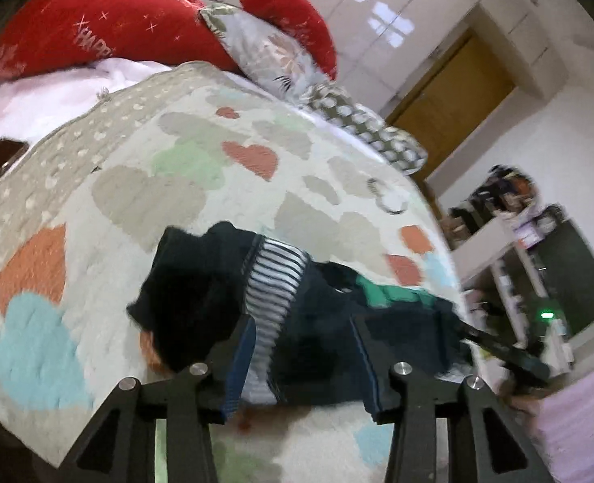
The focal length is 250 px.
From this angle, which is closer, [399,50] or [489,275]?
[489,275]

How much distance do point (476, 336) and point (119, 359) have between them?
409mm

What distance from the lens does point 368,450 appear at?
0.17 metres

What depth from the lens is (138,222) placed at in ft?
0.65

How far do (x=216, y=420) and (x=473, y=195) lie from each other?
2.52 m

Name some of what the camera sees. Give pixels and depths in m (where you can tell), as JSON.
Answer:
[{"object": "door", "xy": [450, 100], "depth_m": 2.134}, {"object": "black garment", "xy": [191, 299]}]

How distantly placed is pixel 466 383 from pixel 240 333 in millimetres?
87

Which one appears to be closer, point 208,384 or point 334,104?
point 208,384

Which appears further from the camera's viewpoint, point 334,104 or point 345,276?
point 334,104

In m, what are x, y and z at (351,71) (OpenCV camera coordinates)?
(0.438, -1.413, 1.688)

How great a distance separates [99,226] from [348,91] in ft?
7.12

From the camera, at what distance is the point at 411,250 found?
1.417 feet

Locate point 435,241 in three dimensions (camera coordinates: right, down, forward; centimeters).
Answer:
(32.2, -0.4, 52.0)

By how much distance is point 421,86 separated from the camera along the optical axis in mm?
2119

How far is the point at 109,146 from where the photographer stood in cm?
22.5

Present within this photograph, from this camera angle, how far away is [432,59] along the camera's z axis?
1854 millimetres

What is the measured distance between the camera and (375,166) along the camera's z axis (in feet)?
2.08

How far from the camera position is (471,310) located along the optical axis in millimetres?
1317
